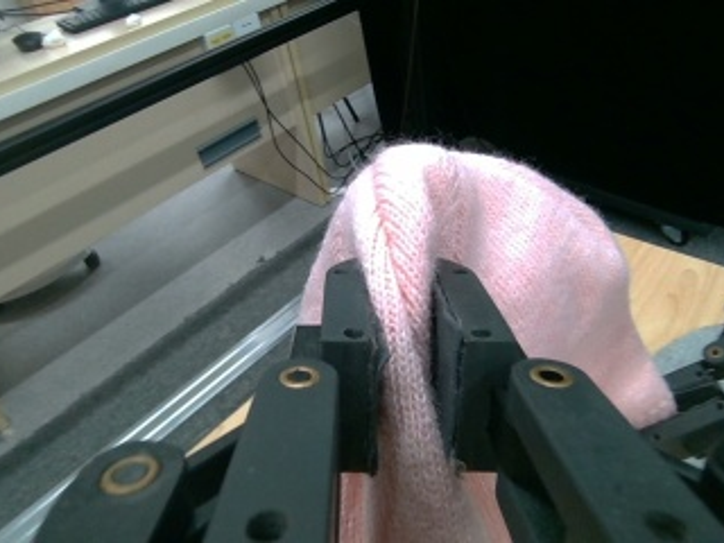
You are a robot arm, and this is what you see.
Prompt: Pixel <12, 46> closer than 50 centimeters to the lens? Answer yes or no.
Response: No.

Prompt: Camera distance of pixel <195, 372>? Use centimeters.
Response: 126.6 centimeters.

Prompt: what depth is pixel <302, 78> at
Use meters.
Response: 1.507 meters.

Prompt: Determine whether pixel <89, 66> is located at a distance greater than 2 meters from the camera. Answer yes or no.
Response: No.

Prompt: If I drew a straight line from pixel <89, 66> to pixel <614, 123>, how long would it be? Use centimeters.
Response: 125.4 centimeters.

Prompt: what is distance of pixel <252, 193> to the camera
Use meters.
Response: 1.893 meters.

